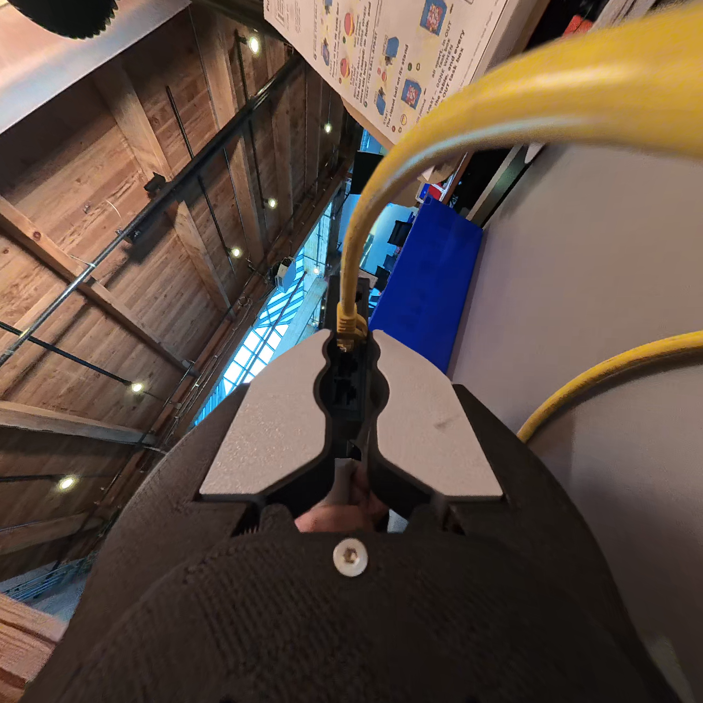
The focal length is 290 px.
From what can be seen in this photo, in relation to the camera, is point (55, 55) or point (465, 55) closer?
point (465, 55)

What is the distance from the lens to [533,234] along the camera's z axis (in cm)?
26.9

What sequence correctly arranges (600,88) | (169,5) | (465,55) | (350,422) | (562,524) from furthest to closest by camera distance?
1. (169,5)
2. (465,55)
3. (350,422)
4. (562,524)
5. (600,88)

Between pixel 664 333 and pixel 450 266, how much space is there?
305mm

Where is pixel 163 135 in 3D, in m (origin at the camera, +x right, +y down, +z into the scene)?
(-1.914, -2.197, 3.003)

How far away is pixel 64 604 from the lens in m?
3.52

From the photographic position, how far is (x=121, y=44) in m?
1.36

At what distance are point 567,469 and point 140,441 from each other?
17.955ft

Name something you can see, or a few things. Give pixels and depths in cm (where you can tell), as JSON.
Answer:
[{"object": "yellow cord", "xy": [380, 182]}, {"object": "blue bin", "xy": [426, 289], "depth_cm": 36.9}, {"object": "switch", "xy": [346, 395], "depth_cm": 14.5}]

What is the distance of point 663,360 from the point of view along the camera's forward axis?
0.11 meters

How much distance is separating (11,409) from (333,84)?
12.048ft

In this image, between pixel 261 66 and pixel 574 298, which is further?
pixel 261 66

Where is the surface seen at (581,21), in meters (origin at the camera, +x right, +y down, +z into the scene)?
(0.824, -1.179, 1.054)

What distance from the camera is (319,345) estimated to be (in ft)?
0.38

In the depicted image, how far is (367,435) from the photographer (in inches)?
7.95

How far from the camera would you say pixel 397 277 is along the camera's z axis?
0.36 metres

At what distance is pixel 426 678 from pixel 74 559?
619.3 cm

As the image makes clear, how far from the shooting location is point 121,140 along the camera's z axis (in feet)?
8.63
